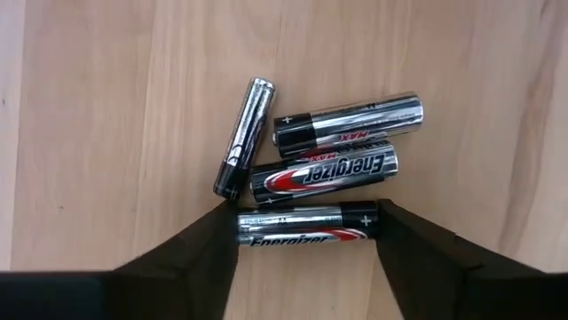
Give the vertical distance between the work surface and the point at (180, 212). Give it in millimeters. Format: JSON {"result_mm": 0}
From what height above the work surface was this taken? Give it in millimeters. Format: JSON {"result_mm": 101}
